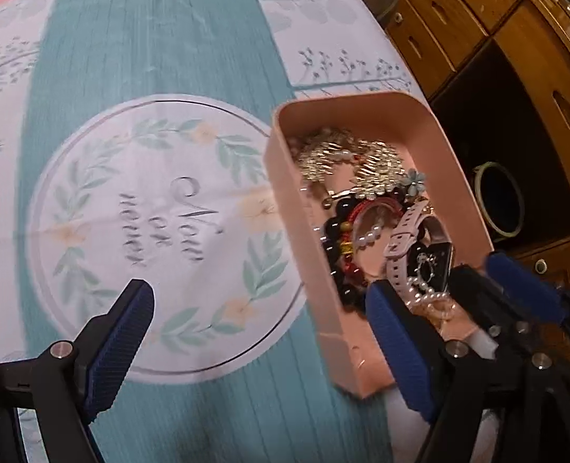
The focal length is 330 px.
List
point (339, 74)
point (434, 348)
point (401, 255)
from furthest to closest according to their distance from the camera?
point (339, 74), point (401, 255), point (434, 348)

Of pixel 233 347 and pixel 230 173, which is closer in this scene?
pixel 233 347

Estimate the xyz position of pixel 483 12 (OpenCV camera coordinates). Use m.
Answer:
(0.507, -0.510, 0.552)

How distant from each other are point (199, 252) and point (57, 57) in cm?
22.7

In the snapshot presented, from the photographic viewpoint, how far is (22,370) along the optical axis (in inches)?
2.41

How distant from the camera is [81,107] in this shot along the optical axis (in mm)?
205

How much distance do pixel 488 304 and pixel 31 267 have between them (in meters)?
0.266

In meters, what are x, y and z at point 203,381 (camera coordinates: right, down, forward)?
(-0.048, 0.095, 0.182)

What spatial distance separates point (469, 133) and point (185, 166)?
1.196m

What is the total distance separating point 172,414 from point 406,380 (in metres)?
0.153

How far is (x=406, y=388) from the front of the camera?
0.083 metres

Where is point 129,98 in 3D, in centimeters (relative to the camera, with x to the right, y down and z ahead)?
(-12.1, -10.1, 21.6)

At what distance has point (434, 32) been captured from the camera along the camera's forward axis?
732 mm

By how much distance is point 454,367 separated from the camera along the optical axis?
73mm

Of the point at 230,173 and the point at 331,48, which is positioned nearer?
the point at 230,173

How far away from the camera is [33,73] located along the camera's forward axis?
20.1 centimetres

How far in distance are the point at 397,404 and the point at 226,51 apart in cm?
31.4

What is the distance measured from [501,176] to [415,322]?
3.469 ft

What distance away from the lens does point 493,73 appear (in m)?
0.693

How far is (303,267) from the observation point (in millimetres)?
201

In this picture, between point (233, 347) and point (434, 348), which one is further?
point (233, 347)

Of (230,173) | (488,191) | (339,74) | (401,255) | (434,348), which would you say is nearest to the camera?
(434,348)

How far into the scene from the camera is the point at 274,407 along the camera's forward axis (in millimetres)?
187
